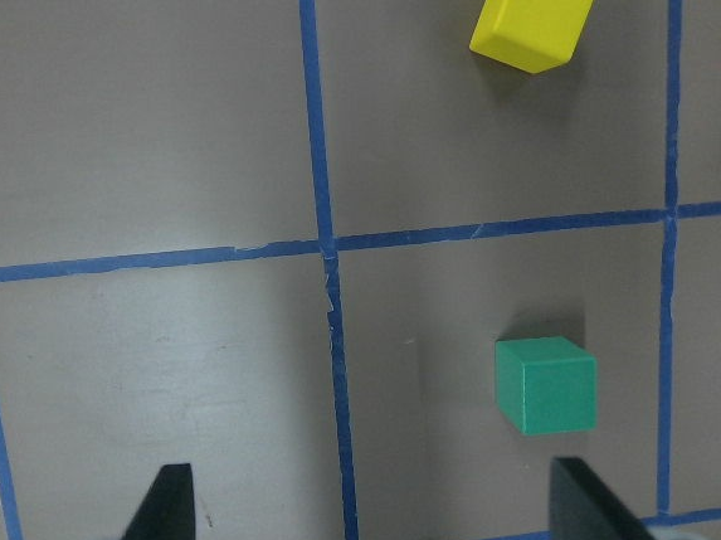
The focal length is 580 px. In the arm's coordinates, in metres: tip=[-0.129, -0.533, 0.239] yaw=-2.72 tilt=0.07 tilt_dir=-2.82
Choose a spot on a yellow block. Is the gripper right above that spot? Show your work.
Yellow block: pixel (537, 4)
Spot straight below the gripper: (317, 306)
Error right in the image ≈ 0.126 m
Error up in the image ≈ 0.180 m
Image right, in the arm's axes = (cos(yaw), sin(yaw)) = (cos(-2.72), sin(-2.72)) = (-0.912, -0.409)
Image up, in the arm's axes = (-sin(yaw), cos(yaw)) = (0.409, -0.912)
Move = error right * image right + error up * image up = 0.126 * (-0.912, -0.409) + 0.180 * (0.409, -0.912) = (-0.041, -0.216) m
New position = tip + move = (-0.129, -0.533) + (-0.041, -0.216) = (-0.170, -0.749) m
Distance to move = sqrt((-0.041)^2 + (-0.216)^2) = 0.220 m
Lined up (within 0.02 m)? 0.220 >= 0.02, so no
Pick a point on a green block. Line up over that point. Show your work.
Green block: pixel (546, 384)
Spot straight below the gripper: (317, 306)
Error right in the image ≈ 0.141 m
Error up in the image ≈ -0.046 m
Image right, in the arm's axes = (cos(yaw), sin(yaw)) = (cos(-2.72), sin(-2.72)) = (-0.912, -0.409)
Image up, in the arm's axes = (-sin(yaw), cos(yaw)) = (0.409, -0.912)
Move = error right * image right + error up * image up = 0.141 * (-0.912, -0.409) + (-0.046) * (0.409, -0.912) = (-0.147, -0.016) m
New position = tip + move = (-0.129, -0.533) + (-0.147, -0.016) = (-0.276, -0.549) m
Distance to move = sqrt((-0.147)^2 + (-0.016)^2) = 0.148 m
Lined up before the move (within 0.02 m)? 0.148 >= 0.02, so no
